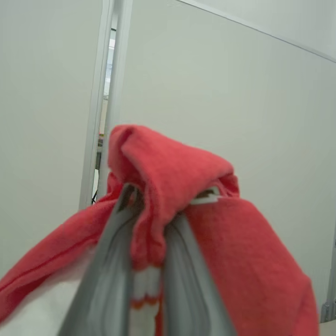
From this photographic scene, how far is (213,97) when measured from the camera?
0.723 m

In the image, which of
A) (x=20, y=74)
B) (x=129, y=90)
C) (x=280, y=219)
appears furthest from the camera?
(x=280, y=219)

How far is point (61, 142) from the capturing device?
0.552 metres

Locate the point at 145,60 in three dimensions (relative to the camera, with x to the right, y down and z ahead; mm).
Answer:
(-63, -296, 621)

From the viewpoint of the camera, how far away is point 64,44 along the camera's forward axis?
1.776 ft

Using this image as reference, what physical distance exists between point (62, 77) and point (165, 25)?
31.9cm

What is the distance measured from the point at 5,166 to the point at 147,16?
532 millimetres

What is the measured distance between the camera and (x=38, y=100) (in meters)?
0.523

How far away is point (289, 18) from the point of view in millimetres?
844

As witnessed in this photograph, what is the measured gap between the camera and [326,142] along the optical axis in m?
0.944

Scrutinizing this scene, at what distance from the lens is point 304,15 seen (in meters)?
0.880

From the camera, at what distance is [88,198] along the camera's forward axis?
589 mm

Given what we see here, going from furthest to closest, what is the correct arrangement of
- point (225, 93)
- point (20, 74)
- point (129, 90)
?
point (225, 93)
point (129, 90)
point (20, 74)

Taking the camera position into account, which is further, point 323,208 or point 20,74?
point 323,208

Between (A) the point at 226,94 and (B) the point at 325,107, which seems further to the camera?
(B) the point at 325,107

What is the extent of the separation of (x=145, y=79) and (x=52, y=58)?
23.8cm

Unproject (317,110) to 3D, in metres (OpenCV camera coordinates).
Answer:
(0.579, -0.226, 0.918)

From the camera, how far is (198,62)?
0.687 m

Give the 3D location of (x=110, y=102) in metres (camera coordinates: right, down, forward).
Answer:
(-0.153, -0.173, 0.591)

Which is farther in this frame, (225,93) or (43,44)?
(225,93)

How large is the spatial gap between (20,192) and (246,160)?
26.50 inches

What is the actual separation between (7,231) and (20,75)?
368 mm

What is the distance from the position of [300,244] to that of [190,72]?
0.765 m
